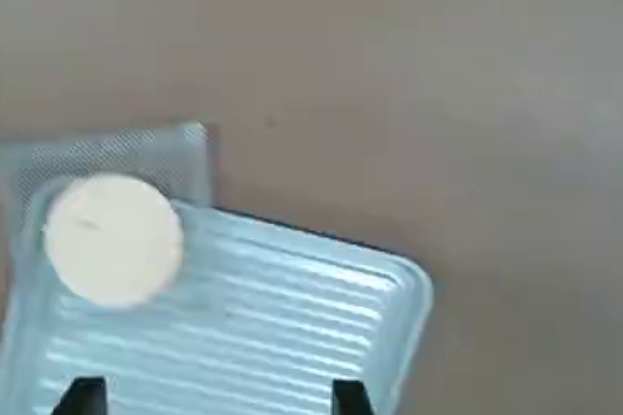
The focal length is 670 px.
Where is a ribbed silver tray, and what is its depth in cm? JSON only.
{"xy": [221, 371], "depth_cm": 44.5}
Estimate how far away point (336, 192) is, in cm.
42.4
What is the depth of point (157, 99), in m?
0.406
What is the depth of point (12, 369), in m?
0.431
